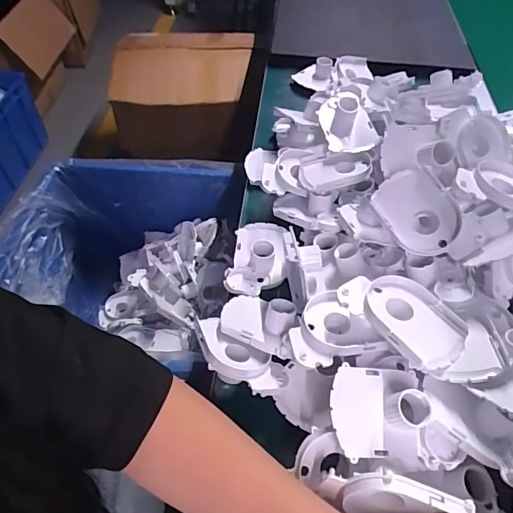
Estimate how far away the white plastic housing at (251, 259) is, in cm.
48.5
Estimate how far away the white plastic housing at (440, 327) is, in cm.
35.2
